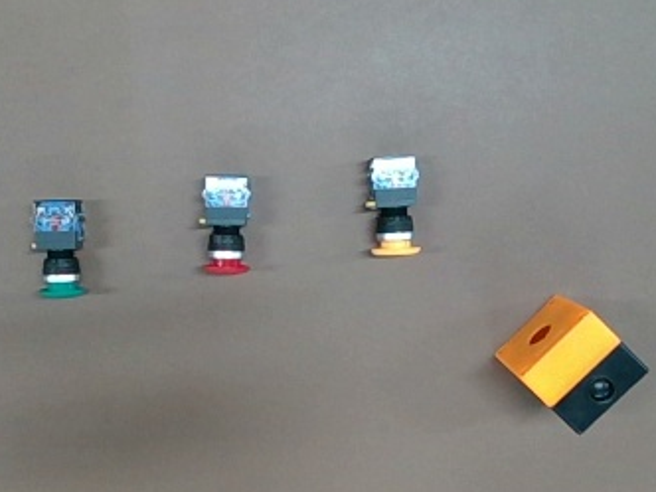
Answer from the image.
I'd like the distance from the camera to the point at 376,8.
Around 24.2 inches.
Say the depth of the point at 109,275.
Around 24.6 inches.
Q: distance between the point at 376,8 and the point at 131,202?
Around 9.8 inches.
